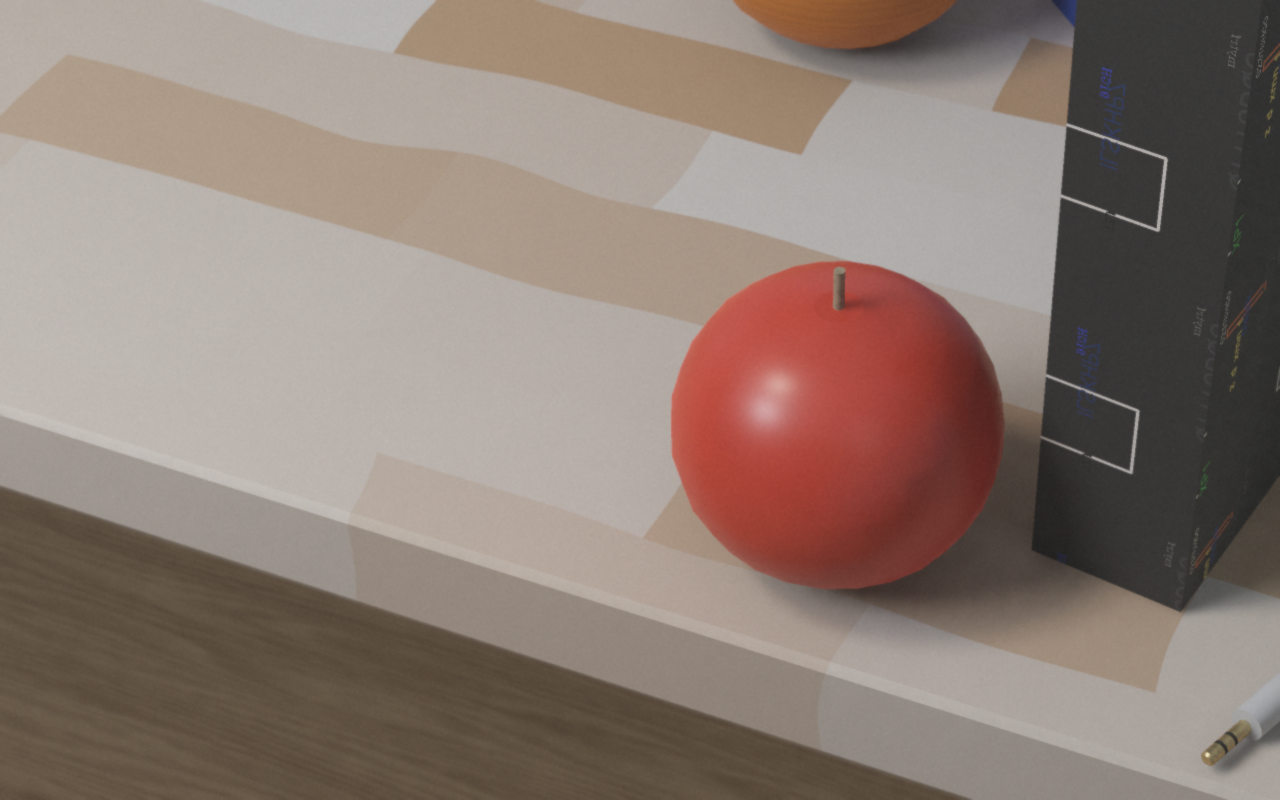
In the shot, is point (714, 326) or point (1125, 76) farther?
point (714, 326)

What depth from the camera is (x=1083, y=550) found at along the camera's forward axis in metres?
0.659

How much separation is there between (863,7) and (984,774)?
9.33 inches

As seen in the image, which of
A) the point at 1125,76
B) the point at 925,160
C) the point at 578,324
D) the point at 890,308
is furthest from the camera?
the point at 925,160

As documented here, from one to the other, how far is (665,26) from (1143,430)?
0.848ft

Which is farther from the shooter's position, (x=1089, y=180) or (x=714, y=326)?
(x=714, y=326)

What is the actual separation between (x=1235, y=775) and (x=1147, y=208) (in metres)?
0.124

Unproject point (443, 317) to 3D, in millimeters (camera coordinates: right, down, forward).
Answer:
(-50, -21, 740)

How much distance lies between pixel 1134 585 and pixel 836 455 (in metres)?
0.086

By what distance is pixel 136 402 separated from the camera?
0.719 meters

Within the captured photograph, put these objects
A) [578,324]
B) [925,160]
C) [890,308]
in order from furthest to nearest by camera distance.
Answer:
[925,160] > [578,324] > [890,308]

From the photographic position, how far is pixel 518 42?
83.1 centimetres

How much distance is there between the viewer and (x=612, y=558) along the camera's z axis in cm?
67.3

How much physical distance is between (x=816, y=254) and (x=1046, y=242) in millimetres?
60

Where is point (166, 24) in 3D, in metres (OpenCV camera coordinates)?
(-0.138, -0.109, 0.844)

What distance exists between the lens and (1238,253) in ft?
1.938

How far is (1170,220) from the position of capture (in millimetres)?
588

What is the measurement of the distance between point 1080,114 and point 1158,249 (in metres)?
0.033

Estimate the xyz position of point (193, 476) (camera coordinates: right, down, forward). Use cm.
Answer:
(-10.8, 1.9, 70.1)

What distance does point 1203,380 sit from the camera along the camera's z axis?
60.8cm

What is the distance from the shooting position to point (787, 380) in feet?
2.036

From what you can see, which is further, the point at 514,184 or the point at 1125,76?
the point at 514,184

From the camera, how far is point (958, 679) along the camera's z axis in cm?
64.1
